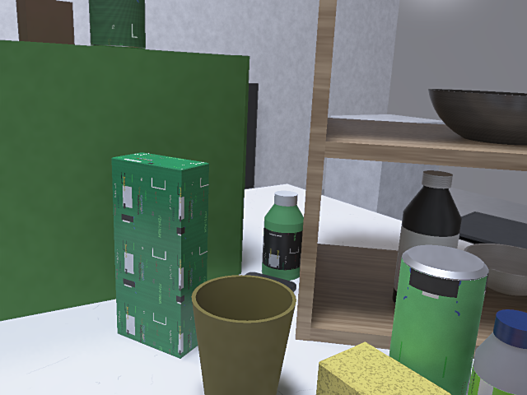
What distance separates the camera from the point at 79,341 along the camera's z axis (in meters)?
0.465

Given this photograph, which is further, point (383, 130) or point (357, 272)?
point (357, 272)

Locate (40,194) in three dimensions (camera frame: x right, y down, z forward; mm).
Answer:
(-223, -3, 484)

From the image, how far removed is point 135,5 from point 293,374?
1.471 ft

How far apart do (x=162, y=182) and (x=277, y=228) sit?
226mm

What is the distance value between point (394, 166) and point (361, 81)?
3095 millimetres

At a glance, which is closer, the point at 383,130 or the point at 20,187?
the point at 20,187

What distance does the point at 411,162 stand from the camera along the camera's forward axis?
429mm

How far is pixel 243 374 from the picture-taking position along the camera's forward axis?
0.347 metres

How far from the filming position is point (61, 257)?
50.9cm

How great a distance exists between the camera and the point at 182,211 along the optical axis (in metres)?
0.409

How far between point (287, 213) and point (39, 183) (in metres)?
0.286

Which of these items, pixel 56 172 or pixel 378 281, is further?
pixel 378 281

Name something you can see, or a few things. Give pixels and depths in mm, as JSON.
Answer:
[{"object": "bottle", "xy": [282, 237], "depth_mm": 607}, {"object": "cup", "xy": [240, 343], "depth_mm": 337}]

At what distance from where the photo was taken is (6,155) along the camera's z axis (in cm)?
45.9

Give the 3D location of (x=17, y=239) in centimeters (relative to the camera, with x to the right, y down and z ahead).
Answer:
(-24.6, 4.2, 48.3)

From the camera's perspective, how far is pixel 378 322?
1.637ft

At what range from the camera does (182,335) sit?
44.0cm
